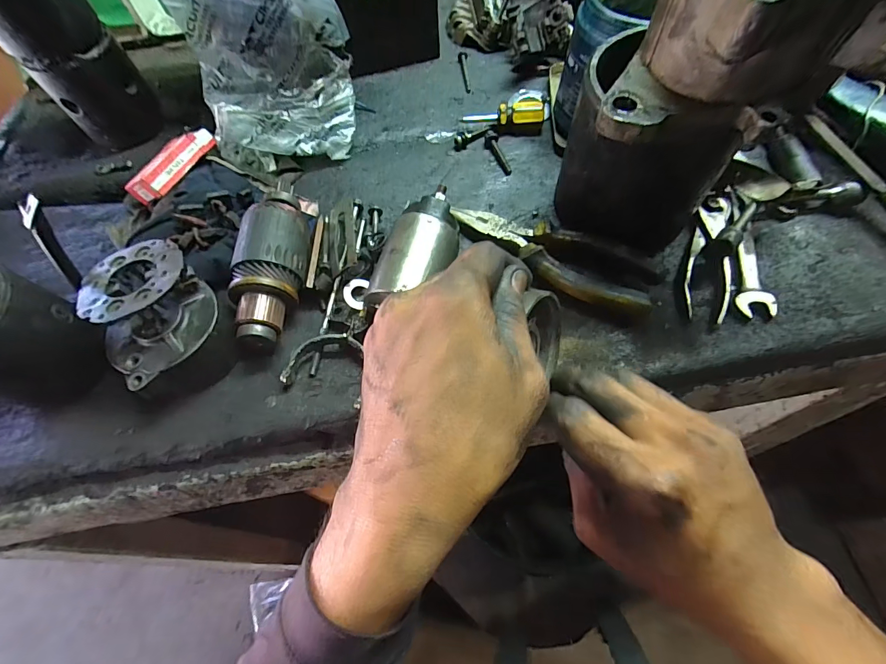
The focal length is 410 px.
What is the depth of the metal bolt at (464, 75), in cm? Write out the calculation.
Opposite edges: (462, 51), (466, 93)
True size parallel to the image plane ≈ 4.6 cm
Size in the image = √((466 − 462)² + (93 − 51)²) = 42 px
Distance from the camera = focal length × true size ÷ size in the image = 410 × 4.6 ÷ 42 = 44.9 cm
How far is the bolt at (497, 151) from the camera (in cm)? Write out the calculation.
Opposite edges: (488, 131), (507, 176)
True size parallel to the image plane ≈ 4.6 cm
Size in the image = √((507 − 488)² + (176 − 131)²) = 49 px
Distance from the camera = focal length × true size ÷ size in the image = 410 × 4.6 ÷ 49 = 38.5 cm
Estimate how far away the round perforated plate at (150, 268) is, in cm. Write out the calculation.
Opposite edges: (75, 309), (183, 255)
True size parallel to the image plane ≈ 8.2 cm
Size in the image = √((183 − 75)² + (309 − 255)²) = 121 px
Distance from the camera = focal length × true size ÷ size in the image = 410 × 8.2 ÷ 121 = 27.8 cm
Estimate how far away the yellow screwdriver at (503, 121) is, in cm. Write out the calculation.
Opposite edges: (461, 119), (546, 118)
True size parallel to the image plane ≈ 8.2 cm
Size in the image = √((546 − 461)² + (119 − 118)²) = 85 px
Distance from the camera = focal length × true size ÷ size in the image = 410 × 8.2 ÷ 85 = 39.6 cm
